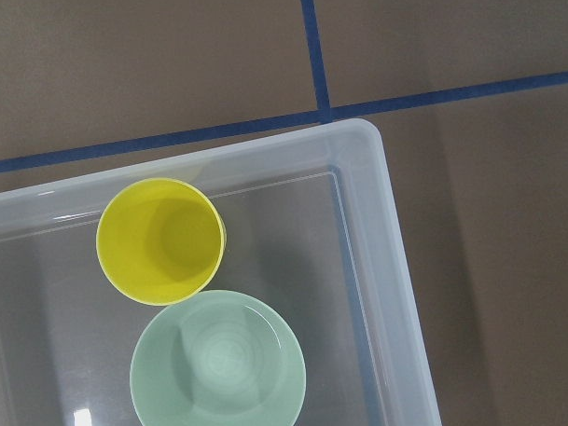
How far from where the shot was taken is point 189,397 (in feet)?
1.073

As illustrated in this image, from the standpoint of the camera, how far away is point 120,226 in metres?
0.283

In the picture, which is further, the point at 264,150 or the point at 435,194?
the point at 435,194

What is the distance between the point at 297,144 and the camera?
0.854ft

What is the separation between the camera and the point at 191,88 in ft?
1.147

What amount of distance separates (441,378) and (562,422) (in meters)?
0.100

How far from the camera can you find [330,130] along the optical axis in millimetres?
245

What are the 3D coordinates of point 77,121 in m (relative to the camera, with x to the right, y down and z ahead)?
(-0.167, -0.074, 0.349)

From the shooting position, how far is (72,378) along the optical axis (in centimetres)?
33.7

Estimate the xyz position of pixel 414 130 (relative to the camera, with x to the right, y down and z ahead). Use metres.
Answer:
(0.104, -0.065, 0.347)

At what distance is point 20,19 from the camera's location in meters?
0.353

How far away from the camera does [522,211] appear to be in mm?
344

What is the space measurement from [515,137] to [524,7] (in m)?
0.106

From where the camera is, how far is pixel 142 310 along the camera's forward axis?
33.9cm

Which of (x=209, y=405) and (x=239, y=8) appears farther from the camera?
(x=239, y=8)

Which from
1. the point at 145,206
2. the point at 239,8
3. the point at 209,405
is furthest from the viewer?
the point at 239,8

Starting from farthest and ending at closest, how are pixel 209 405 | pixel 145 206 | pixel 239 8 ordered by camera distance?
1. pixel 239 8
2. pixel 209 405
3. pixel 145 206

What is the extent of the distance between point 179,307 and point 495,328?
9.67 inches

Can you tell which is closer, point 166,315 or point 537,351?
point 166,315

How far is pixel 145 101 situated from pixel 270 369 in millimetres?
233

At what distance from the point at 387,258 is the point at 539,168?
17.2cm

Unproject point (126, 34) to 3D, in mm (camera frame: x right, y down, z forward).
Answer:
(-128, -146, 352)

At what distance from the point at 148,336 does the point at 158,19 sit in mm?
250
